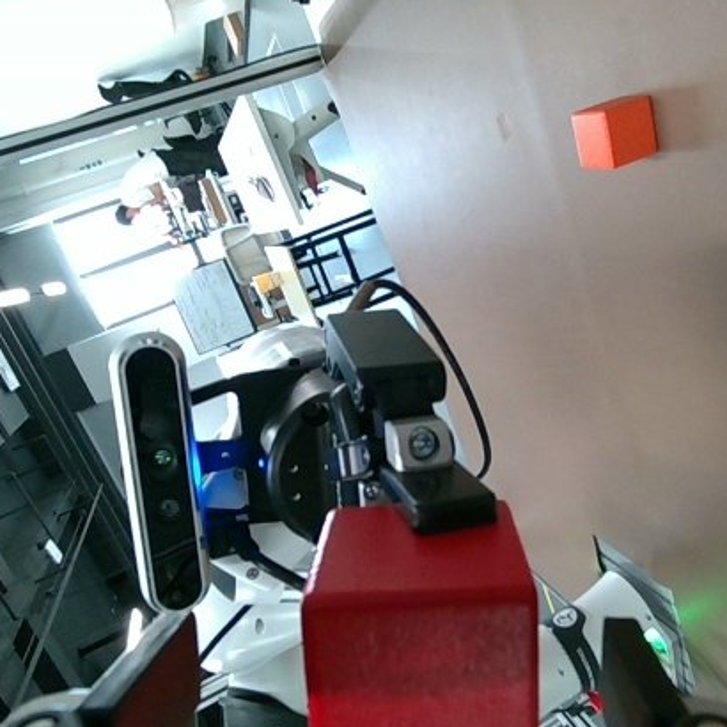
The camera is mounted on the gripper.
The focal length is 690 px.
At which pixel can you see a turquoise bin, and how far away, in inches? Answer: not found
Give a pixel on any block, and its distance along the optical axis in inches. Answer: x=424, y=662, 5 in
